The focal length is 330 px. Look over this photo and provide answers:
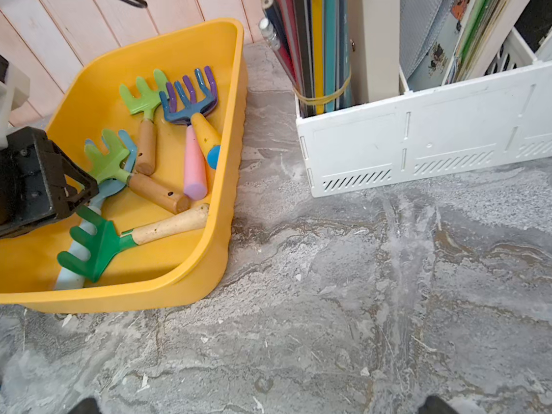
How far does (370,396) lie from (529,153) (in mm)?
230

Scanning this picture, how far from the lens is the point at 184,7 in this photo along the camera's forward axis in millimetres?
513

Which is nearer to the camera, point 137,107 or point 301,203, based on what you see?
point 301,203

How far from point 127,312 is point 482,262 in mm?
317

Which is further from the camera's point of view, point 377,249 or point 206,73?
point 206,73

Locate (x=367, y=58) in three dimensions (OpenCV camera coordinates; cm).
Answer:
(6.1, -9.3, 23.3)

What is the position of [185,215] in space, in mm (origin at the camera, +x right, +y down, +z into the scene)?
(-91, 9, 324)

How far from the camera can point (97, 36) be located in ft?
1.732

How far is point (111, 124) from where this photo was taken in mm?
477

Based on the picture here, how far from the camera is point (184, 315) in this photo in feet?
0.972

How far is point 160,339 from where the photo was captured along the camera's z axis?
28.9 centimetres

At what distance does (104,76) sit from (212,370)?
410mm

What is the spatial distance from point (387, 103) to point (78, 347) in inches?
13.47

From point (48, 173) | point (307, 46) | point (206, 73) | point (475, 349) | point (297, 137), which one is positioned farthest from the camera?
point (206, 73)

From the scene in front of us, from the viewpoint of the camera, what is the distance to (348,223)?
0.307 meters

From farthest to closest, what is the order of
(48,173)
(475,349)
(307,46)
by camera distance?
1. (48,173)
2. (475,349)
3. (307,46)

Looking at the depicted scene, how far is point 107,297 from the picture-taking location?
0.802 ft

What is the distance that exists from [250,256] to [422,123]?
0.593 feet

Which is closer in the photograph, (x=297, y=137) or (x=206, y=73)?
(x=297, y=137)

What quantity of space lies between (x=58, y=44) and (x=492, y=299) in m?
0.659

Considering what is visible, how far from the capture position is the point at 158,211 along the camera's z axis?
37.2 centimetres

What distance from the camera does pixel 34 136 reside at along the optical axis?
0.825 feet

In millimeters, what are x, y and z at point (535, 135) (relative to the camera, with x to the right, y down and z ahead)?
(206, -52, 275)
